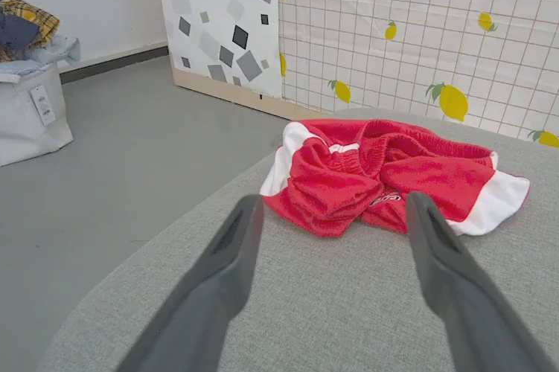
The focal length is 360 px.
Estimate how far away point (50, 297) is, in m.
0.691
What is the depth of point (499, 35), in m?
0.851
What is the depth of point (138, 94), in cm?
147.6
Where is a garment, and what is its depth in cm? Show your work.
Position in the image: (349, 167)
Edge pixels: (266, 178), (522, 178)
Size in pixels = 522 − 266 = 256 px
Actual size ≈ 22.2 cm
Depth = focal length × actual size / size in pixels = 360 × 22.2 / 256 = 31.2 cm
